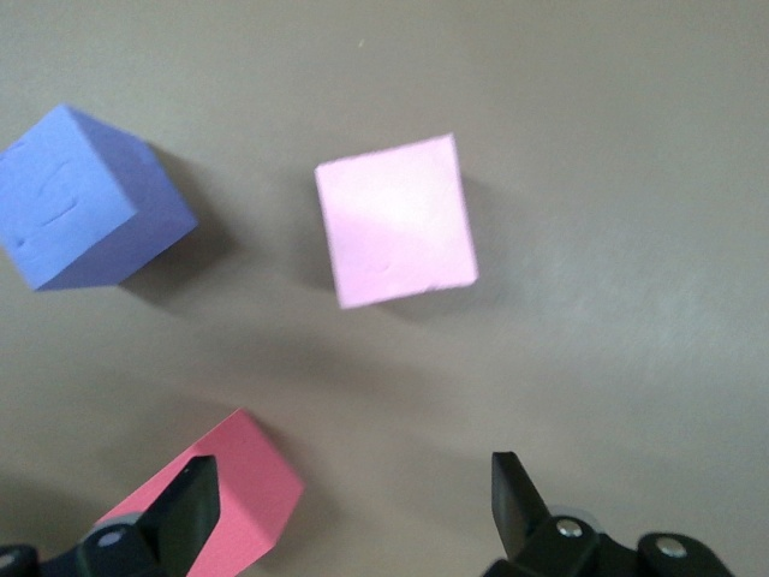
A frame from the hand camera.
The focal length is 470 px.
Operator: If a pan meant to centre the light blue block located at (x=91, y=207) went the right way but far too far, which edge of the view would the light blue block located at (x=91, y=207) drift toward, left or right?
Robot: Right
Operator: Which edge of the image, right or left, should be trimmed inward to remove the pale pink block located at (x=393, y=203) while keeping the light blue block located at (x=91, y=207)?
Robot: Right
